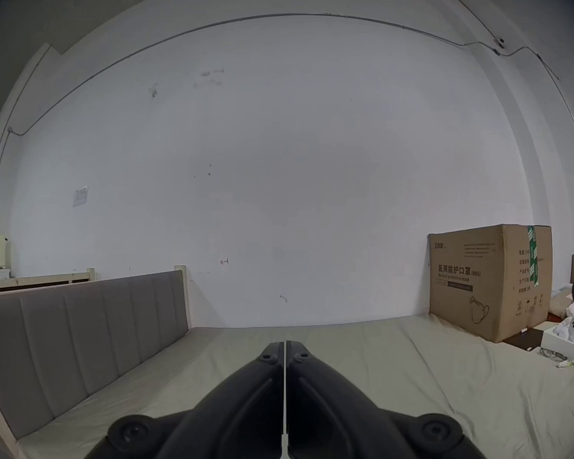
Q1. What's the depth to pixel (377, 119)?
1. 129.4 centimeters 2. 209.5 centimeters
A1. 1

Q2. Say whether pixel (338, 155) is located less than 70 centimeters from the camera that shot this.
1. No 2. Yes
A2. 1

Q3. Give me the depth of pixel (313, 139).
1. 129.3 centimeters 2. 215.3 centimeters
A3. 1

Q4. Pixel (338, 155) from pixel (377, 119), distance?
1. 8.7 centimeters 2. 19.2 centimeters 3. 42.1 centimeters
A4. 3

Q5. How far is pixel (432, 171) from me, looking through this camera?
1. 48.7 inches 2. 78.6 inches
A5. 1

